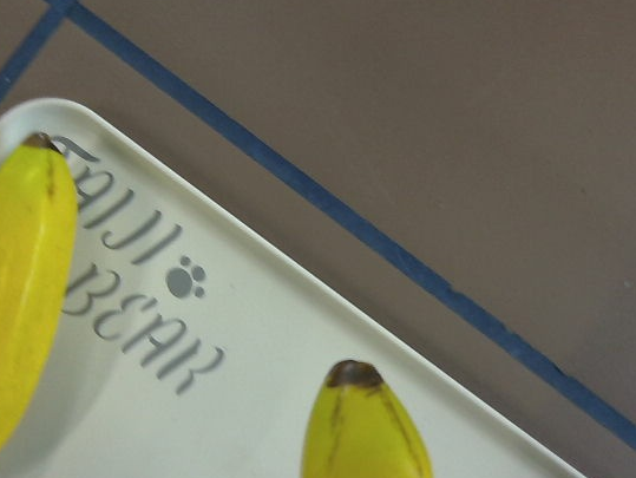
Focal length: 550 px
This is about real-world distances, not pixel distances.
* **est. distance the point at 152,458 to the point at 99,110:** 170 mm.
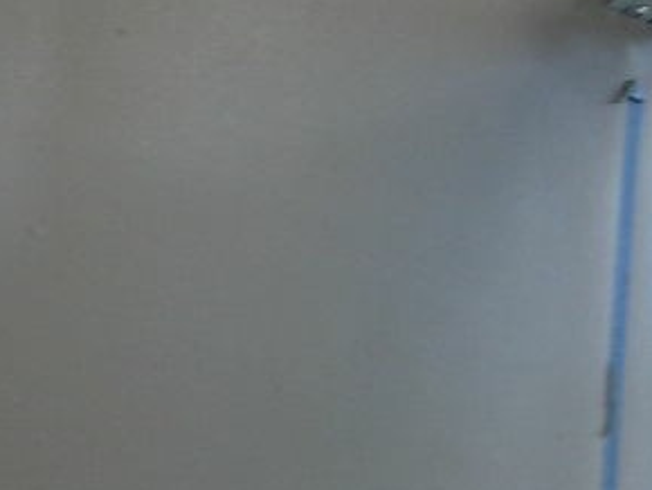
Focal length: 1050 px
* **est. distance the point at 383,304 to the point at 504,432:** 81 mm.
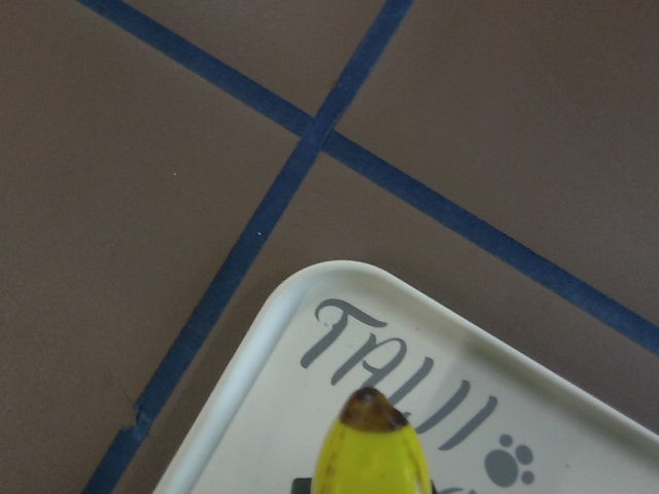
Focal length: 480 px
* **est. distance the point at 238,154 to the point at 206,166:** 14 mm.
